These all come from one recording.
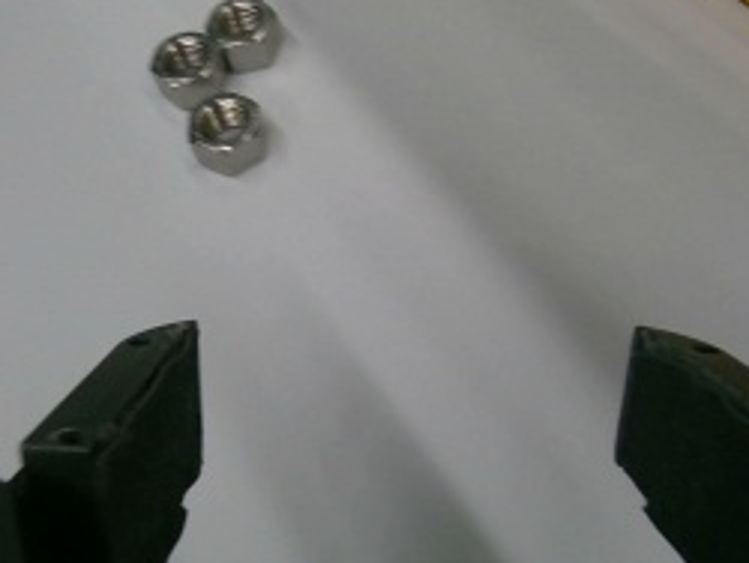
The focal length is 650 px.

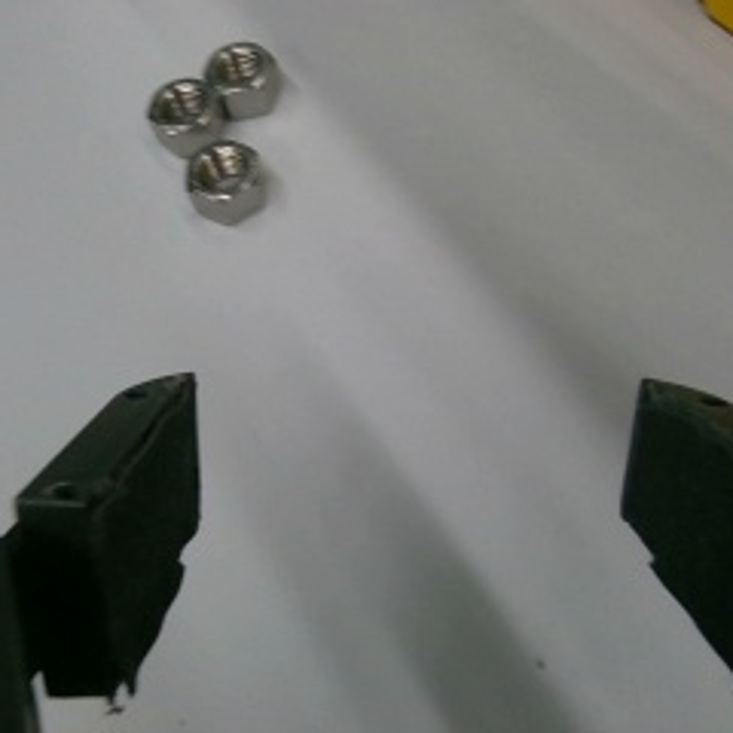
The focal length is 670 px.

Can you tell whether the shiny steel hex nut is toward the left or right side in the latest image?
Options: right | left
left
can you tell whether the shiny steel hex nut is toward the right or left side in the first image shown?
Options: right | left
left
